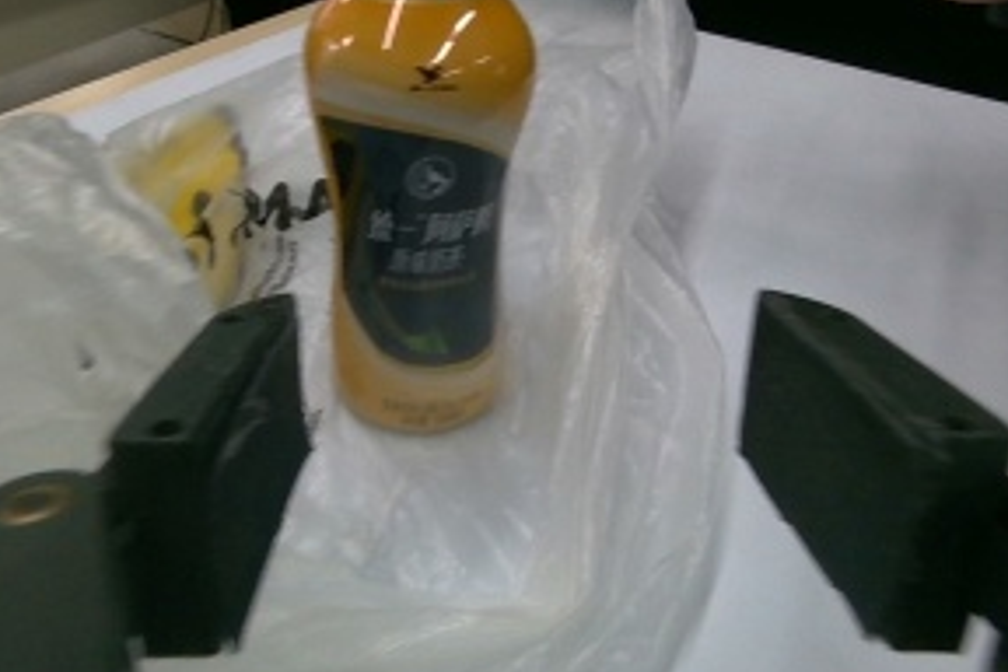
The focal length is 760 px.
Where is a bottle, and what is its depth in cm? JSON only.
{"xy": [418, 50], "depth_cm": 17.9}
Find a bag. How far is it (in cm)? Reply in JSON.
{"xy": [491, 575], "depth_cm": 21.4}
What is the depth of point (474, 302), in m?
0.226
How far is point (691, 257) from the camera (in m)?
0.331
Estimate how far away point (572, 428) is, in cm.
24.3
